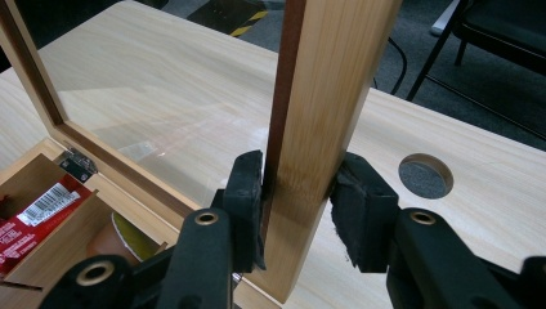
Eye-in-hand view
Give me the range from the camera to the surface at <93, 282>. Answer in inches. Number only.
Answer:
2.1
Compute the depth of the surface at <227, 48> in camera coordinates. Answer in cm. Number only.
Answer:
39.5
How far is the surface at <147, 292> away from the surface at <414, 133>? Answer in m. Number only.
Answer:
0.301
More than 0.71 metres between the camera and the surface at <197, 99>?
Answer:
no
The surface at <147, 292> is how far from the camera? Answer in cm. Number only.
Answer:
6.2
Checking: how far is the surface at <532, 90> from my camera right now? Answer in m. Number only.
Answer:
1.135
